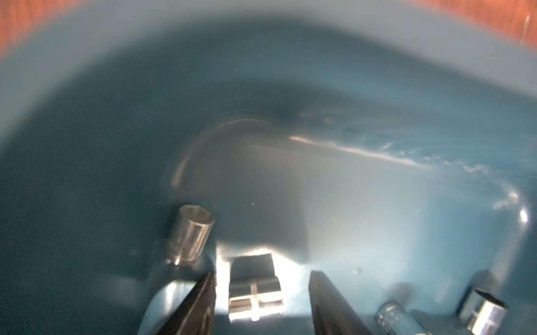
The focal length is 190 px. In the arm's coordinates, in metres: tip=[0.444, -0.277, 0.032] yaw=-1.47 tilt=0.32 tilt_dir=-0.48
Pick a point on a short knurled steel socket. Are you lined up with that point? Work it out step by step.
Short knurled steel socket: pixel (255, 299)
Going straight down, the gripper lands at: (262, 262)
Error right in the image: about -0.005 m
Error up in the image: about -0.012 m
Image right, in the arm's axes = (cos(yaw), sin(yaw)) = (cos(-1.47), sin(-1.47)) = (0.101, -0.995)
Image up, in the arm's axes = (-sin(yaw), cos(yaw)) = (0.995, 0.101)
Move = error right * image right + error up * image up = -0.005 * (0.101, -0.995) + (-0.012) * (0.995, 0.101) = (-0.012, 0.004) m
Goal = tip + move = (0.444, -0.277) + (-0.012, 0.004) = (0.432, -0.273) m
Distance to move = sqrt((-0.012)^2 + 0.004^2) = 0.013 m
Lined up (within 0.02 m)? 0.013 < 0.02, so yes
